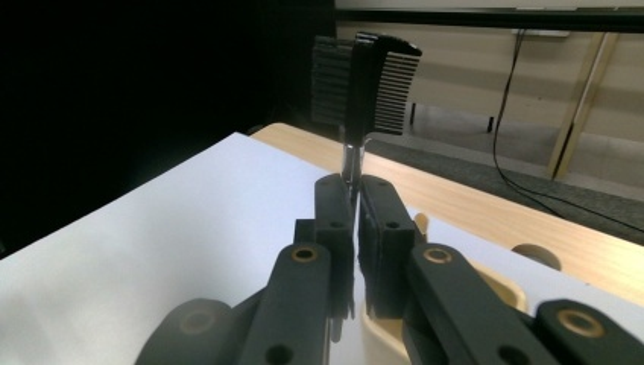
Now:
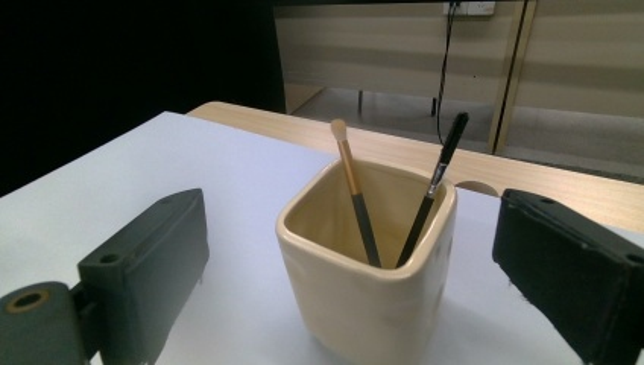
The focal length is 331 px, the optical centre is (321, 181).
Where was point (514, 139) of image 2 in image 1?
[577, 165]
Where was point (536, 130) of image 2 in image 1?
[606, 157]
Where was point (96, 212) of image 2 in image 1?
[177, 233]
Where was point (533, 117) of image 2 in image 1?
[603, 143]
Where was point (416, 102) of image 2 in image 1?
[473, 118]
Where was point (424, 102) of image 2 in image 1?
[481, 119]
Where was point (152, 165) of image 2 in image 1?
[224, 190]
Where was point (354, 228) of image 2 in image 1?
hidden
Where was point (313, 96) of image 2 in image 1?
hidden
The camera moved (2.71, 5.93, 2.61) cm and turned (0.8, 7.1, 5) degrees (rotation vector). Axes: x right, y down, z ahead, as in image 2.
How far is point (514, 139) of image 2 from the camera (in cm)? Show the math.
Same point in image 1: (577, 165)
Lens distortion: small
With the camera's turn undone = (577, 165) rotated by (-0.8, -7.1, -5) degrees = (515, 152)
Disparity in y = 152 - 139 = 13 px
Pixels from centre = 152 - 181 = -29 px
Depth = (focal length * move down - pixels from centre * move ahead) / disparity = (331 * 5.93 - (-29) * 2.61) / 13 = (1962.83 - (-75.69)) / 13 = 2038.52 / 13 = 156.8 cm
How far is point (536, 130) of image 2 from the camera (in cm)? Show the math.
Same point in image 1: (606, 157)
Lens distortion: small
With the camera's turn undone = (606, 157) rotated by (-0.8, -7.1, -5) degrees = (538, 143)
Disparity in y = 143 - 130 = 13 px
Pixels from centre = 143 - 181 = -38 px
Depth = (focal length * move down - pixels from centre * move ahead) / disparity = (331 * 5.93 - (-38) * 2.61) / 13 = (1962.83 - (-99.18)) / 13 = 2062.01 / 13 = 158.6 cm
